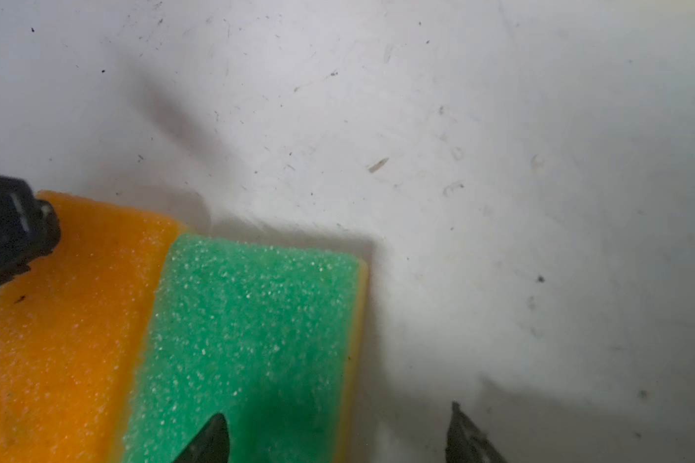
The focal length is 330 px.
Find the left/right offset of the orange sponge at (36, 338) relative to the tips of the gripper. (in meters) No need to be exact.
0.11 m left

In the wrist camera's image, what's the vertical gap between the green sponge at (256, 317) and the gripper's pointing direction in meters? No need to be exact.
0.02 m up

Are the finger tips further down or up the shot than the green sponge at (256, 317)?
down

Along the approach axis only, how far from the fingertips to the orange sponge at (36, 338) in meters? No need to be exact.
0.03 m

